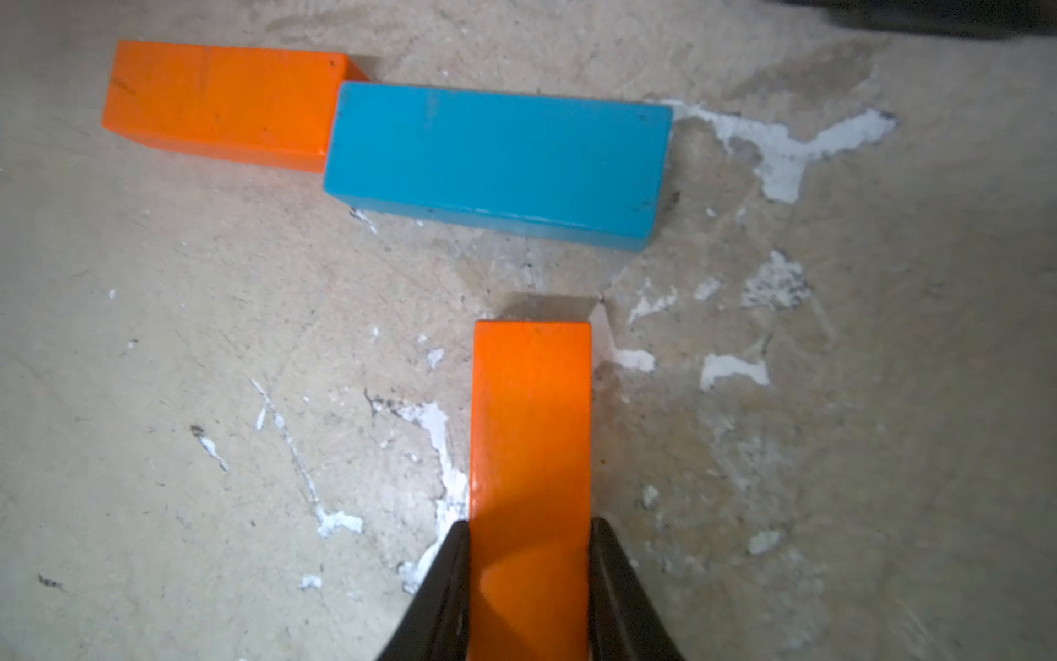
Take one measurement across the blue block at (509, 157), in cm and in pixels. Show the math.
Actual size ≈ 8.9 cm
Edges: (332, 132), (661, 180)
Apparent size = √((661 - 332)² + (180 - 132)²) = 332 px
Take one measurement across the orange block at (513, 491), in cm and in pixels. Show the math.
Actual size ≈ 2.8 cm
Edges: (470, 491), (589, 492)
Apparent size = √((589 - 470)² + (492 - 491)²) = 119 px
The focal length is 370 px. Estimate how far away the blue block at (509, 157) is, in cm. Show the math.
Depth = focal length × actual size / apparent size = 370 × 8.9 / 332 = 9.9 cm
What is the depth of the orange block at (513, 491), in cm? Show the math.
Depth = focal length × actual size / apparent size = 370 × 2.8 / 119 = 8.7 cm
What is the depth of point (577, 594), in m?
0.084
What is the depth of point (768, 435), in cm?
9.1
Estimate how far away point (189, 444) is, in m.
0.128
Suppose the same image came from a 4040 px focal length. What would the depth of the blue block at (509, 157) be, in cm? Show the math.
Depth = focal length × actual size / apparent size = 4040 × 8.9 / 332 = 108.3 cm
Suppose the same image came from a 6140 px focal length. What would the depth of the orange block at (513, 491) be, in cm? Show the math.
Depth = focal length × actual size / apparent size = 6140 × 2.8 / 119 = 144.5 cm
